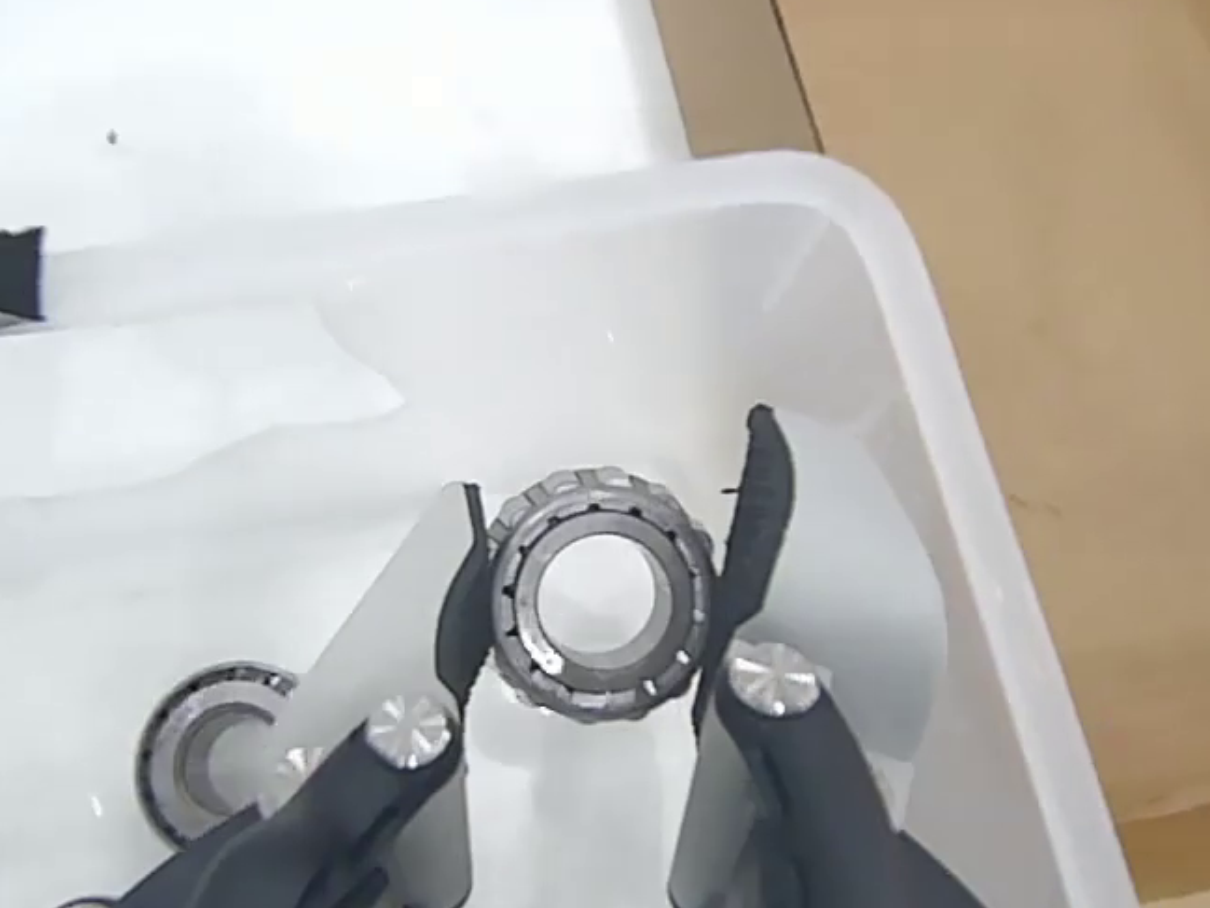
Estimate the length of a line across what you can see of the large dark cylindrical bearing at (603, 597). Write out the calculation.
Actual size ≈ 3.3 cm
Endpoints: (603, 468), (603, 720)
Size in the image = 720 - 468 = 252 px
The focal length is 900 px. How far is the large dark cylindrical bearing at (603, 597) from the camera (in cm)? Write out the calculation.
Depth = focal length × actual size / size in the image = 900 × 3.3 / 252 = 11.8 cm
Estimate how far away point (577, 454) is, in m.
0.203
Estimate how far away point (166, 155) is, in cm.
23.0
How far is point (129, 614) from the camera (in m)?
0.194
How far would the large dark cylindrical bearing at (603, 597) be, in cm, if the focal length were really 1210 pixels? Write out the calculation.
Depth = focal length × actual size / size in the image = 1210 × 3.3 / 252 = 15.8 cm
